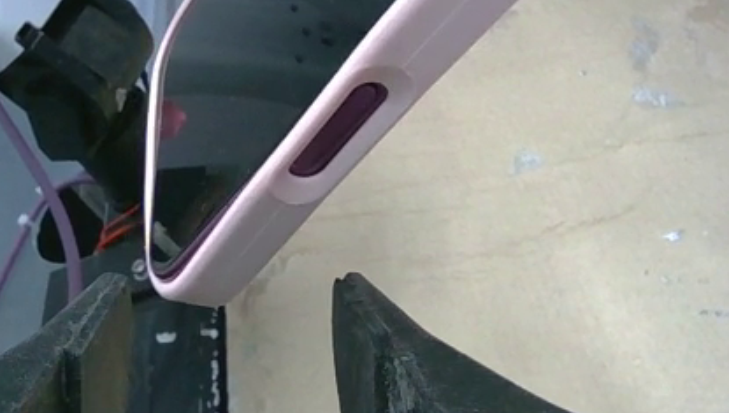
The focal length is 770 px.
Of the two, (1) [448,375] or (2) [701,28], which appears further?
(2) [701,28]

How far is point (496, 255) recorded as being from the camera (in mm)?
390

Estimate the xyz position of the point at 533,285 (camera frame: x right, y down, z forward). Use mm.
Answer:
(76, 37, 372)

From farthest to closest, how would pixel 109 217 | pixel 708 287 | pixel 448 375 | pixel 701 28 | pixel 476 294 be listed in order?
pixel 109 217 → pixel 701 28 → pixel 476 294 → pixel 708 287 → pixel 448 375

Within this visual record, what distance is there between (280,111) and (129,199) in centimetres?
39.9

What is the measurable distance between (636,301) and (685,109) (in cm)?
11.0

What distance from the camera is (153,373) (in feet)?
1.360

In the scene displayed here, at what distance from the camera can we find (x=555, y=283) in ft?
1.209

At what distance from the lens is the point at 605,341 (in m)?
0.343

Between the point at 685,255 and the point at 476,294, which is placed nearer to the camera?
the point at 685,255

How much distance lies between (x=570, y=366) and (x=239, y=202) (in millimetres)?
265

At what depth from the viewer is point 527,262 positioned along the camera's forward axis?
38.1 centimetres

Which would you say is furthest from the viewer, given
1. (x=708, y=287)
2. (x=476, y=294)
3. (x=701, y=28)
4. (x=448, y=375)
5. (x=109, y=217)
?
(x=109, y=217)

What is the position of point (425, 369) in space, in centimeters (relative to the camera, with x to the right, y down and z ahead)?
(0.7, 2.0, 9.7)

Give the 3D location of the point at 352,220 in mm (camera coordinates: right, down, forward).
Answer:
(-9, 8, 437)

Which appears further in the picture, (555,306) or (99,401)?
(555,306)

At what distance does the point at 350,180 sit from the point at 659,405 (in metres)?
0.207

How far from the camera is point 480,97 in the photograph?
0.460 meters

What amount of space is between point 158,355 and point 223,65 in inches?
12.61

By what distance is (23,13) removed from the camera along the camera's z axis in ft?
1.245

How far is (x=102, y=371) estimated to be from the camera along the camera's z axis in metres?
0.110

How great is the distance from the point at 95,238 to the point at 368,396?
429mm

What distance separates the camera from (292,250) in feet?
1.447
